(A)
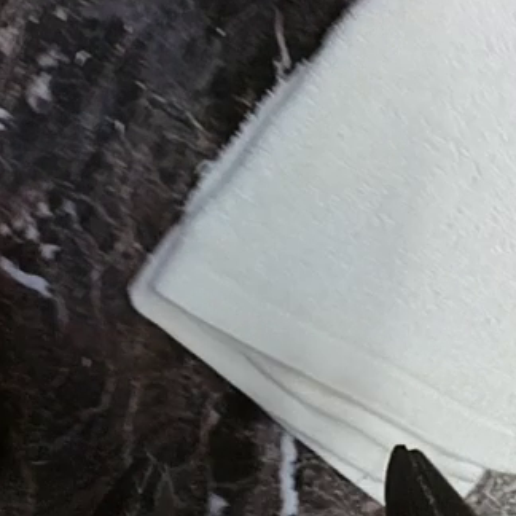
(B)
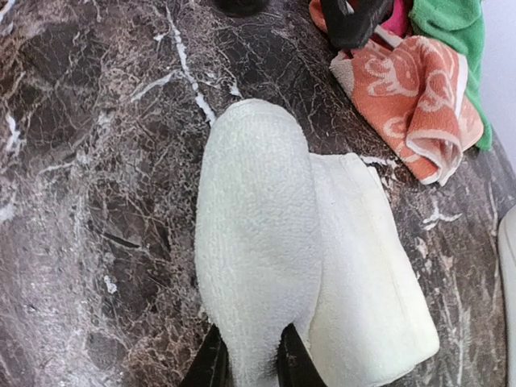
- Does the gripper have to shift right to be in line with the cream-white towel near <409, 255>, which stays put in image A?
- Yep.
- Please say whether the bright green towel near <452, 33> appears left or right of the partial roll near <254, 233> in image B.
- Right.
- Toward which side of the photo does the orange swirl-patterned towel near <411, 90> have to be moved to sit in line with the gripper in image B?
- Left.
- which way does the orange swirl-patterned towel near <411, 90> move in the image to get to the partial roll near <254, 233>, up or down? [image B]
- Down.
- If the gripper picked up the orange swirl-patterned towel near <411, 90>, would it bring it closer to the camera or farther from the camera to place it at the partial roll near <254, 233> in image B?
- Closer.
